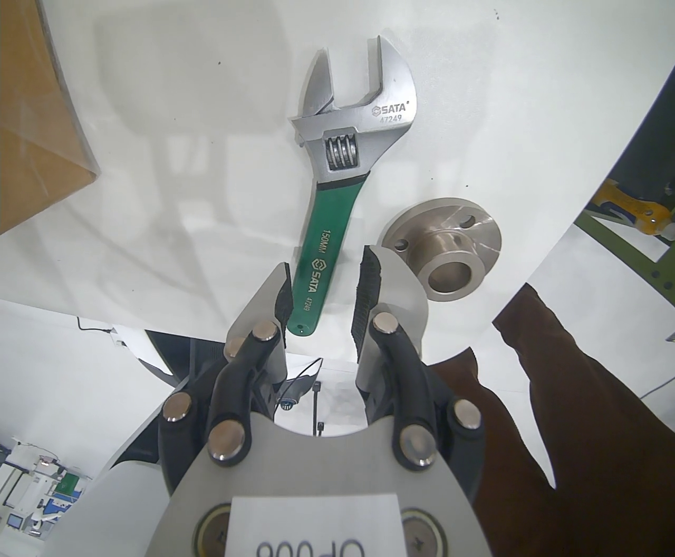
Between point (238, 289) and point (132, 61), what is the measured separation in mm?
118

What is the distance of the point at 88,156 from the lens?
113 mm

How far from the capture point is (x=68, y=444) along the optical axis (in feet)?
7.263

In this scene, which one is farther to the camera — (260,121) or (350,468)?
(260,121)

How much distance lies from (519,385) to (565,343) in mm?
1064

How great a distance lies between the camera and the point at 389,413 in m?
0.066

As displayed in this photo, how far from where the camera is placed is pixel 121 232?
0.467 feet

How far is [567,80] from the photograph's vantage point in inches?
3.11

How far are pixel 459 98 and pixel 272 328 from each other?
0.350 feet

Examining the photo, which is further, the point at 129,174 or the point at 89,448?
the point at 89,448

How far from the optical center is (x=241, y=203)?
12.4 cm

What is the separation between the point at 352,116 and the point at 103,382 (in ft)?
7.161

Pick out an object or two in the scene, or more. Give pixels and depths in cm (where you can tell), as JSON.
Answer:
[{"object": "box", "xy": [32, 131]}, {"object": "bench", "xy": [159, 211], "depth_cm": 13.1}, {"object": "steel adjustable wrench", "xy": [347, 131], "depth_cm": 9.0}]

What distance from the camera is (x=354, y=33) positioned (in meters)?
0.079

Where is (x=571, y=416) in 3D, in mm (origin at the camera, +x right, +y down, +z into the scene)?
(397, 229, 368)

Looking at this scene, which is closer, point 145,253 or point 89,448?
point 145,253

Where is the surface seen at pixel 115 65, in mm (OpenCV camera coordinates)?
(-81, -80, 90)

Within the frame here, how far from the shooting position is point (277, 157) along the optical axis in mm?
108
